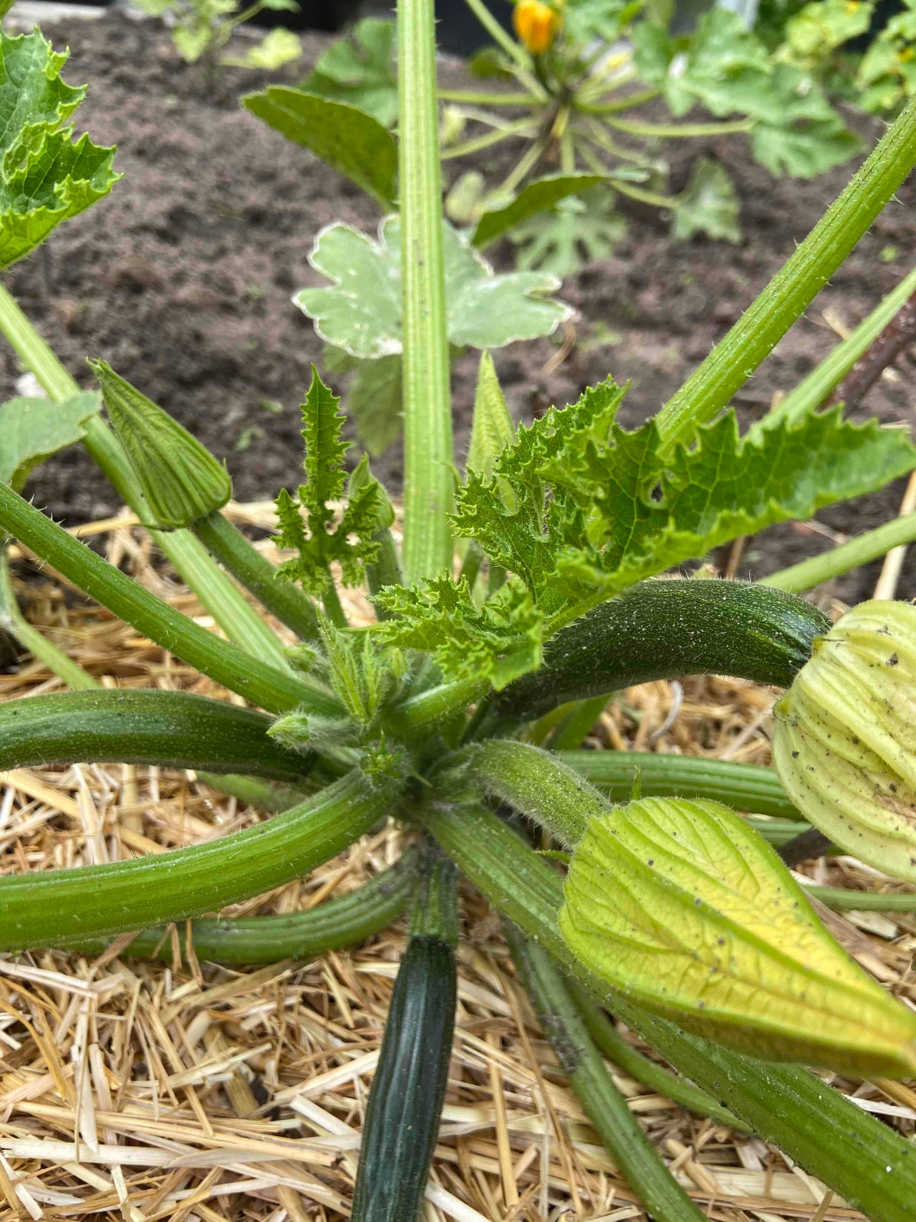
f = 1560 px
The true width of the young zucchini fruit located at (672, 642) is 3cm.
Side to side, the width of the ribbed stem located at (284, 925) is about 2cm.
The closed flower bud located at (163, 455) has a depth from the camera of 57cm.
